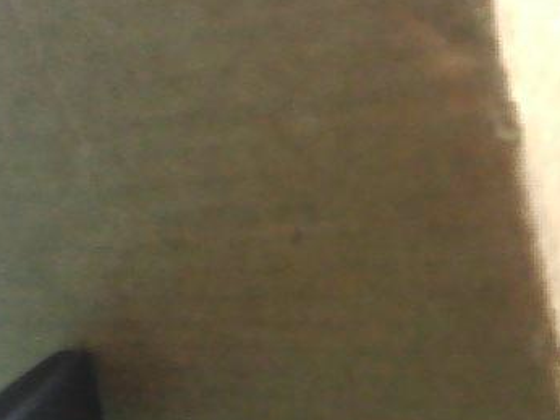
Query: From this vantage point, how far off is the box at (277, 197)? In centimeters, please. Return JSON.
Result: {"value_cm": 9.5}
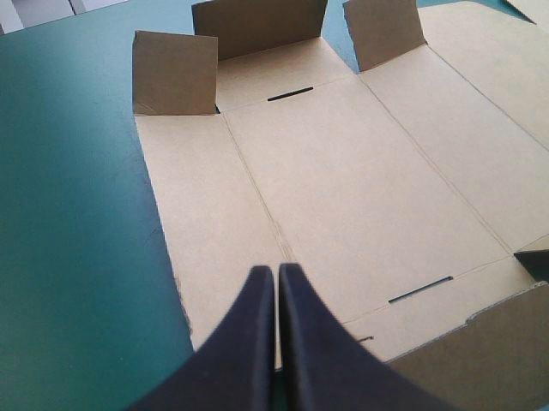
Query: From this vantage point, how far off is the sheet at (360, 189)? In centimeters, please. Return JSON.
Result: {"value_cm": 41.5}
